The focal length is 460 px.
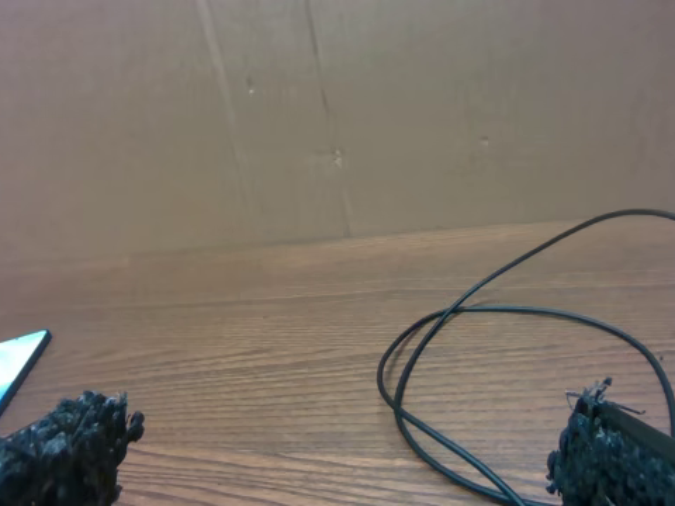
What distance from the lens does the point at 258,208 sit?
68.3cm

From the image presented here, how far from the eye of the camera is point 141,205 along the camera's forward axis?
28.79 inches

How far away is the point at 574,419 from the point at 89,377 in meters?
0.490

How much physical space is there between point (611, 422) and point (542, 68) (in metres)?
0.529

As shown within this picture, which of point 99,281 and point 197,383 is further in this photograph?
point 99,281

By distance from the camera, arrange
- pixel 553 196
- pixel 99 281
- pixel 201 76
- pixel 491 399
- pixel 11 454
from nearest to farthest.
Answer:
pixel 11 454, pixel 491 399, pixel 553 196, pixel 201 76, pixel 99 281

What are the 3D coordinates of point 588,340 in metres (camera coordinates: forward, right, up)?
(0.370, 0.208, -0.073)

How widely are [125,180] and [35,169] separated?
167 mm

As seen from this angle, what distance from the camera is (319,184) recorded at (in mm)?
642

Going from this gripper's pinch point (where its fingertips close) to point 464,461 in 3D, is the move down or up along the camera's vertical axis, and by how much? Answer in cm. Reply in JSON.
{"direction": "down", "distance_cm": 10.1}

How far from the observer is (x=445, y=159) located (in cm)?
58.4

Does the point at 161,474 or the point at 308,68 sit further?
the point at 308,68

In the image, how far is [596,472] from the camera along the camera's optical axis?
0.083m

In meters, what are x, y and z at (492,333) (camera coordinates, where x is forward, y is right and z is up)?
(0.404, 0.139, -0.072)

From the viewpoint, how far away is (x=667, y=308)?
0.386 m

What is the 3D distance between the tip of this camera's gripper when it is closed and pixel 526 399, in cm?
28.0

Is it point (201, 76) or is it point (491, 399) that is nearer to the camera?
point (491, 399)

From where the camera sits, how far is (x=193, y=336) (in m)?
0.501

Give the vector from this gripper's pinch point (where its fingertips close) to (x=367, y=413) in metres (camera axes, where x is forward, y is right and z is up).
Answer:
(0.254, 0.021, -0.089)

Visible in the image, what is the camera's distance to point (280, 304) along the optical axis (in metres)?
0.527

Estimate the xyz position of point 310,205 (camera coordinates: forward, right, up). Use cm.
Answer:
(66.0, -3.9, 6.8)

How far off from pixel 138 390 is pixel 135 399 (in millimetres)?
14

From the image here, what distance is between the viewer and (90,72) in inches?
25.69

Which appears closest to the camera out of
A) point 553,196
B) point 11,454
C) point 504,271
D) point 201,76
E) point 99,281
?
point 11,454

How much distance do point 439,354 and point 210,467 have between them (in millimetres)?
202

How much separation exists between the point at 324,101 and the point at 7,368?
47.5 cm

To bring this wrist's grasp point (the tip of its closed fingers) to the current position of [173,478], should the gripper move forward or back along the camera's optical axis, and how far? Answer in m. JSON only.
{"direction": "forward", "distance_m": 0.235}
